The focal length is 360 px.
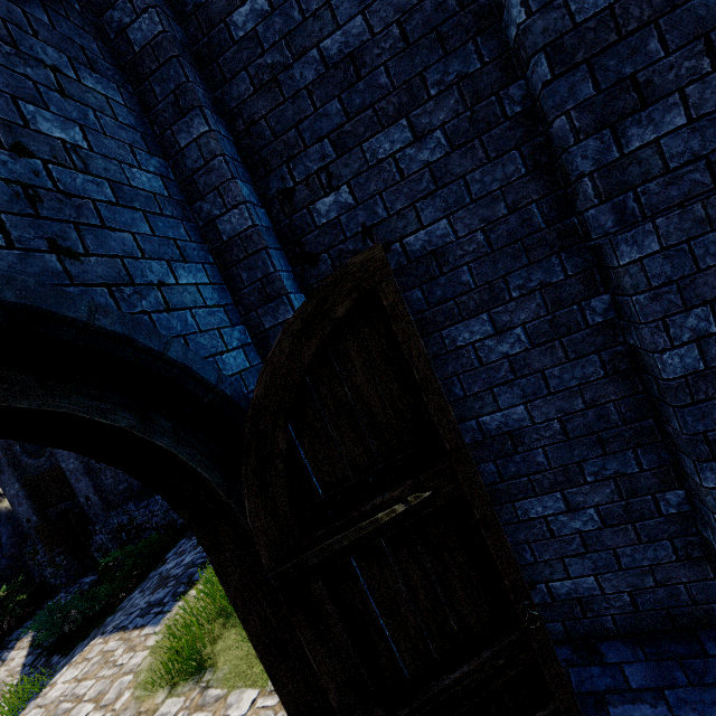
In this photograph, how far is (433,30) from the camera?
238 centimetres

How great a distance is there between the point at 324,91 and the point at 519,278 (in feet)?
6.46

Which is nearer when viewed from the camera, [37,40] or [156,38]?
[37,40]

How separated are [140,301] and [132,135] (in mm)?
1366

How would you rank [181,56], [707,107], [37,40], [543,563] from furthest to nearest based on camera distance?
[543,563]
[181,56]
[37,40]
[707,107]

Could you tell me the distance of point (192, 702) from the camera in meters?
4.14

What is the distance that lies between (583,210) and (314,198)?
1864 mm

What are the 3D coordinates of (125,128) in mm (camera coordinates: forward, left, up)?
(2473, 1603, 1588)

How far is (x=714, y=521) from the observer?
2.31 metres

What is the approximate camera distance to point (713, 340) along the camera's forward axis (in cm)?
207

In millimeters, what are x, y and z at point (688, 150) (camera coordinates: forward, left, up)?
(1941, -1793, 1125)

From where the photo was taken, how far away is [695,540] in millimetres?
2584

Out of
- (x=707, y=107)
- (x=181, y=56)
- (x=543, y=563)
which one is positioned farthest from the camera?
(x=543, y=563)

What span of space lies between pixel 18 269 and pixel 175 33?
2.34 metres

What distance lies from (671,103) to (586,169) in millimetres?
473

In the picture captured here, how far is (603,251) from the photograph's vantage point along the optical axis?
2.28 metres

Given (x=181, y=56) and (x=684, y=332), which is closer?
(x=684, y=332)

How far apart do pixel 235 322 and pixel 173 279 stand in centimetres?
55

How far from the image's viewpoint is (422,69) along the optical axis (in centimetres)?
244

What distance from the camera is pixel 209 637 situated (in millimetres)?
5137

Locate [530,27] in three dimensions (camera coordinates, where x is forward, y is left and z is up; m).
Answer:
(2.02, -0.98, 1.87)

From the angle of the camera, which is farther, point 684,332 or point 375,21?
point 375,21

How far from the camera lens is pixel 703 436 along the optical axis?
2.18 m
